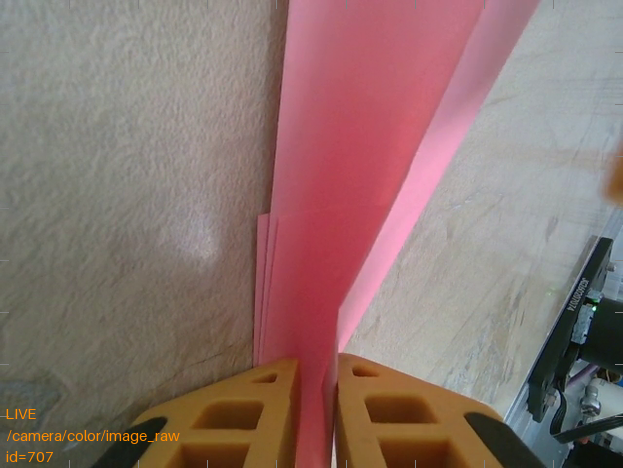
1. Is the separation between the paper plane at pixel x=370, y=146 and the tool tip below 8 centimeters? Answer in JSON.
{"answer": true}
